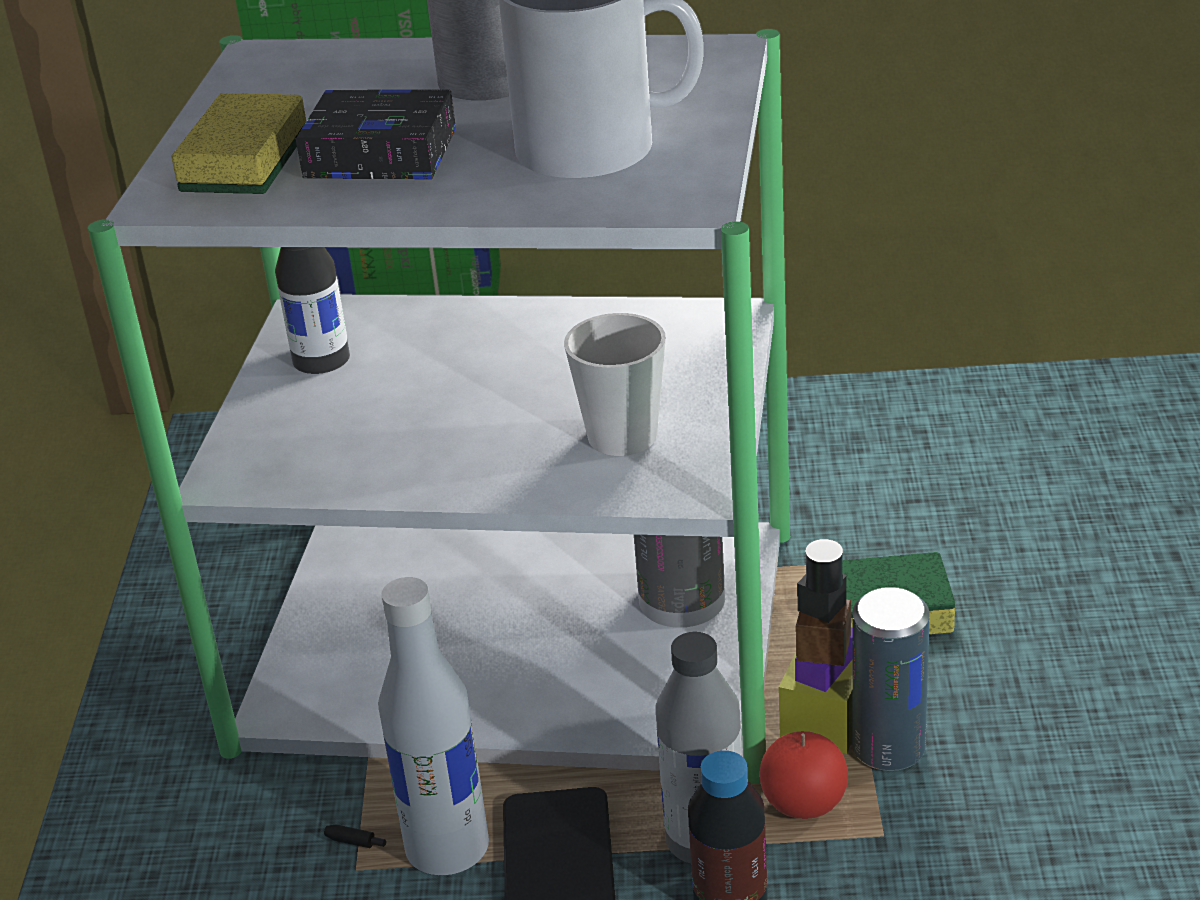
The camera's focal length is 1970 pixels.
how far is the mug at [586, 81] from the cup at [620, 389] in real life It's about 0.22 metres.
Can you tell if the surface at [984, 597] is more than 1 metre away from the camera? yes
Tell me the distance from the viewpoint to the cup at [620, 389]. I'd estimate 1.33 metres.
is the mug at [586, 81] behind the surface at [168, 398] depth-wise no
